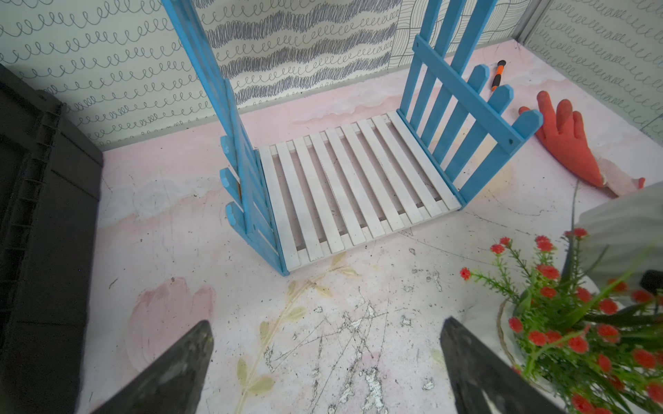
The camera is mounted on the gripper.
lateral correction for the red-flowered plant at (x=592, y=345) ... Right
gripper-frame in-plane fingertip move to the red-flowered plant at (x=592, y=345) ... Right: 174 mm and down: 60 mm
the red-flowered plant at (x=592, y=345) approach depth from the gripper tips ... 33 mm
